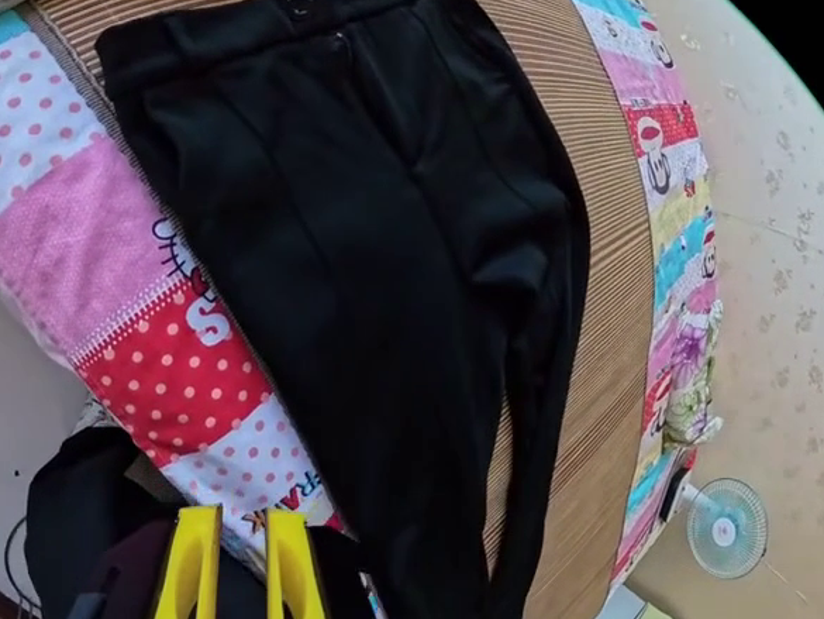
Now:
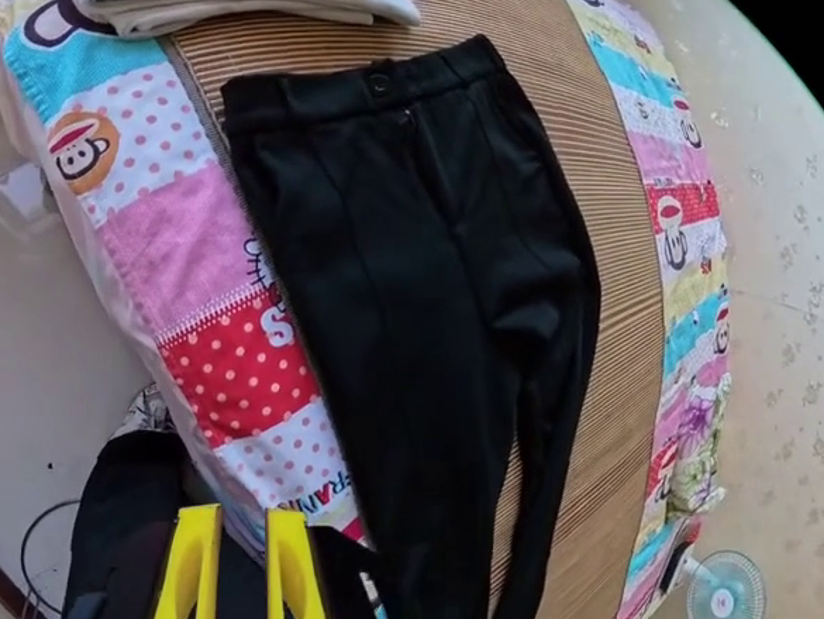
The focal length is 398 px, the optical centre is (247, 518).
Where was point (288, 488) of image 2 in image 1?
[250, 500]
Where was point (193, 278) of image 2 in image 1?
[96, 282]
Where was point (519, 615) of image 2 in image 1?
[517, 574]
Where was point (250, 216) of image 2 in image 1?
[154, 192]
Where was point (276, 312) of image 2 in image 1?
[204, 303]
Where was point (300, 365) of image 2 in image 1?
[244, 362]
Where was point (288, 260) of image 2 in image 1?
[206, 239]
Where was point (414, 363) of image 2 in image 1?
[381, 336]
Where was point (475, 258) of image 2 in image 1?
[443, 202]
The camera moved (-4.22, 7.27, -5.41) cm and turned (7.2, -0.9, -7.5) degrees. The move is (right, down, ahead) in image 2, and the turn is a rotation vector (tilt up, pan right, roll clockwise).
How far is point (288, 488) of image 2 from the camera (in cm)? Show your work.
Same point in image 1: (250, 500)
Lens distortion: small
Without the rotation = (250, 500) rotated by (-7.2, 0.9, 7.5) degrees = (255, 551)
Disparity in y = 551 - 488 = 63 px
Pixels from centre = 551 - 518 = 33 px
Depth = (focal length * move down - pixels from centre * move ahead) / disparity = (398 * 7.27 - 33 * (-5.41)) / 63 = (2893.46 - (-178.53)) / 63 = 3071.99 / 63 = 48.8 cm
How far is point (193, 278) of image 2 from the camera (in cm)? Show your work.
Same point in image 1: (96, 282)
Lens distortion: too large to triangulate
Estimated depth ≈ 36.4 cm
